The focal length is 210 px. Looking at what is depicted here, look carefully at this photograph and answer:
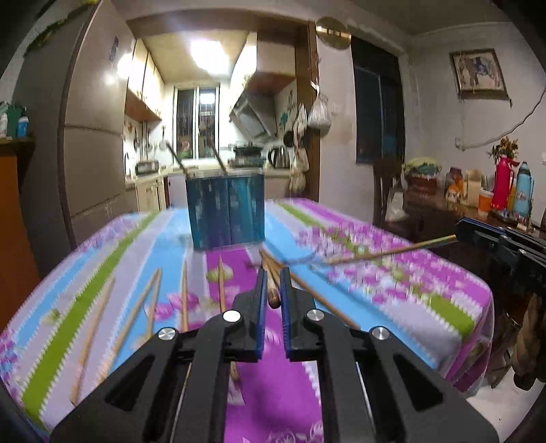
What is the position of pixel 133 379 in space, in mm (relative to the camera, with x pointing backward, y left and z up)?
(-42, 45, -49)

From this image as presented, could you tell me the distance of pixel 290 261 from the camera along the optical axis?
0.341m

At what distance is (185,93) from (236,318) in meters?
3.821

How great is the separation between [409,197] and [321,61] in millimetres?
1196

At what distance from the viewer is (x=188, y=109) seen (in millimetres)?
2912

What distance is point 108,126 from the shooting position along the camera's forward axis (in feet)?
2.331

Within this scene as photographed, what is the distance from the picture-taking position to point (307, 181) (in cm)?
155.0

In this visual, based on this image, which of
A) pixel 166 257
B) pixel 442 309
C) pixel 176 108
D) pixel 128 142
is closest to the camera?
pixel 442 309

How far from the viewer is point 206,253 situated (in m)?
0.373

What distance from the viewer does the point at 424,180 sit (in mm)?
1559

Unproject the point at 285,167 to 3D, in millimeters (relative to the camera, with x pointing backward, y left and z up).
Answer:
(-1787, -101, 510)

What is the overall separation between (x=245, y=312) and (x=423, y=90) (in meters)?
2.644

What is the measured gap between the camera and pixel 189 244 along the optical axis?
41.2cm

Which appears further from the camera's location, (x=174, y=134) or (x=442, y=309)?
(x=174, y=134)

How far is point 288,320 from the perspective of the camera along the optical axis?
7.9cm

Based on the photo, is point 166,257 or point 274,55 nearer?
point 166,257

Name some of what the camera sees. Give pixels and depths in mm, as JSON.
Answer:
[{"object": "bench", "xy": [426, 307], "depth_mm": 197}, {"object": "striped tablecloth", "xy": [375, 289], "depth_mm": 251}, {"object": "blue utensil holder", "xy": [227, 212], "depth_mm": 367}]

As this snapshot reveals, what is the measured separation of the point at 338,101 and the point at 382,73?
2.802 ft
